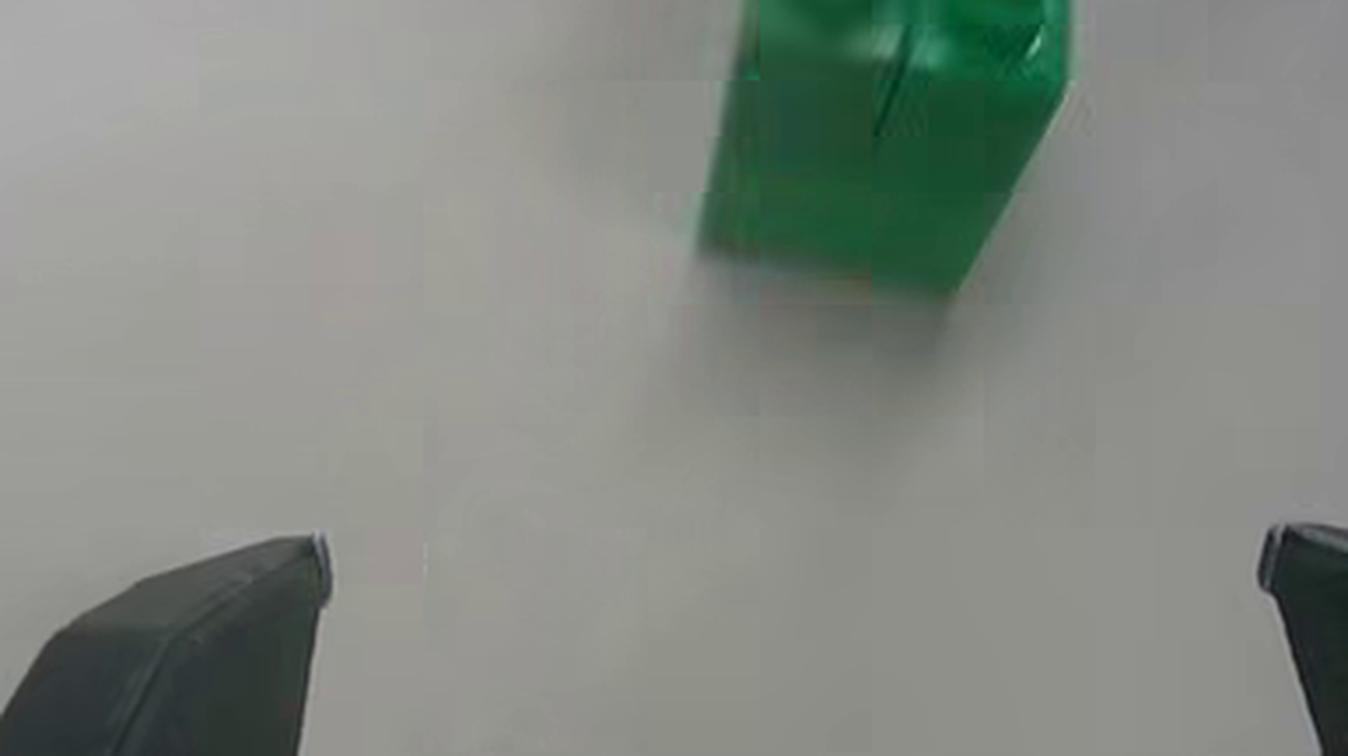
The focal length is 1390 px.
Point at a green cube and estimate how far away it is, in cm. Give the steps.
Position in the image: (887, 43)
Endpoints: (743, 17), (1067, 78)
Size in the image = sqrt((1067 - 743)^2 + (78 - 17)^2) = 330 px
Actual size ≈ 3.1 cm
Distance from the camera = focal length * actual size / size in the image = 1390 * 3.1 / 330 = 13.1 cm
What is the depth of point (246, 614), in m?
0.085
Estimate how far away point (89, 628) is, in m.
0.076
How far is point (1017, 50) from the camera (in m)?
0.131
